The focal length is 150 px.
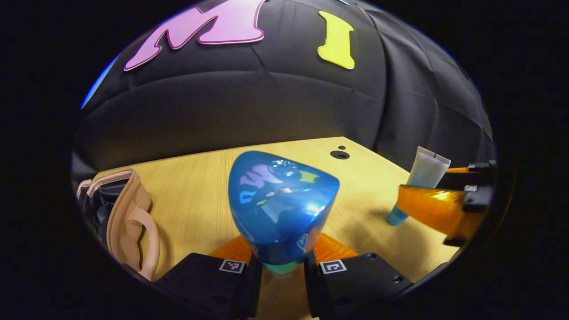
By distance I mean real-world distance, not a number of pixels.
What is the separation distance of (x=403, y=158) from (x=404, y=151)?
1.29 inches

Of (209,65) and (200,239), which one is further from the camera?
(209,65)

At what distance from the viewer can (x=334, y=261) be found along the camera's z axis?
6.6 centimetres

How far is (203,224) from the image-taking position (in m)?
0.159

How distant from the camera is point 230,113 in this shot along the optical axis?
28.0 centimetres

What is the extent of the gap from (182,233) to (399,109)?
78.0cm

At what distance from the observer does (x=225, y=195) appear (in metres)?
0.214

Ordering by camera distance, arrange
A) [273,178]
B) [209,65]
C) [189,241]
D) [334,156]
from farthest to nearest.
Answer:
[334,156] > [209,65] > [189,241] > [273,178]

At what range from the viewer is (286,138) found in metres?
0.373

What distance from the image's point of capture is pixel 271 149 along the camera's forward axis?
34.9 cm

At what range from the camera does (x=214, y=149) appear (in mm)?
320

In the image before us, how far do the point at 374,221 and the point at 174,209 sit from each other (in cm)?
32.3

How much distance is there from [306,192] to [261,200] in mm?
21

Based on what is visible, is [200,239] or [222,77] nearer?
[200,239]

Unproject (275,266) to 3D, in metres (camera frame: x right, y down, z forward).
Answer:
(-0.006, 0.080, 0.072)

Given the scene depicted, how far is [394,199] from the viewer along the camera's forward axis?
21.3 centimetres

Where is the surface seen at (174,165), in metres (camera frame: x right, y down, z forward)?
(-0.260, 0.008, 0.266)

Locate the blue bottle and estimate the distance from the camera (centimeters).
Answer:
(281, 205), 5.9 centimeters
